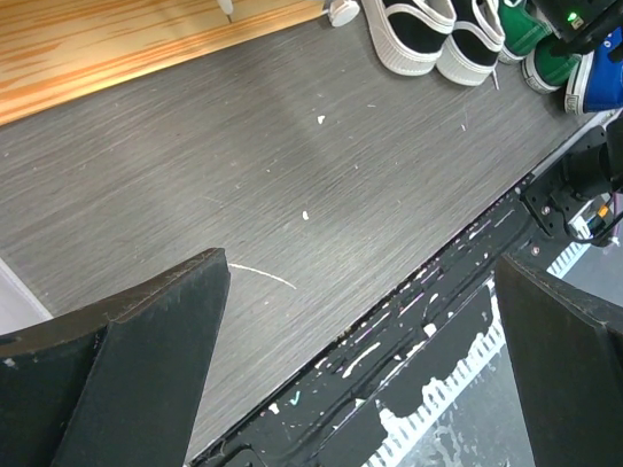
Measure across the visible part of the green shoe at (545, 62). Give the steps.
Physical span: about 6.1 cm
Edges: (532, 50), (566, 82)
Span in pixels = sqrt((566 - 532)^2 + (82 - 50)^2) = 47 px
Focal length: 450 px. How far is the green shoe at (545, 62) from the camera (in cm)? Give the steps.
Distance from the camera = focal length * physical span / span in pixels = 450 * 6.1 / 47 = 58.4 cm
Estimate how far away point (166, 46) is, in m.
0.415
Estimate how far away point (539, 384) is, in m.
0.113
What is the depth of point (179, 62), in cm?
41.9
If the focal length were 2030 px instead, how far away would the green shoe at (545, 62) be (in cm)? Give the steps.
Distance from the camera = focal length * physical span / span in pixels = 2030 * 6.1 / 47 = 263.5 cm
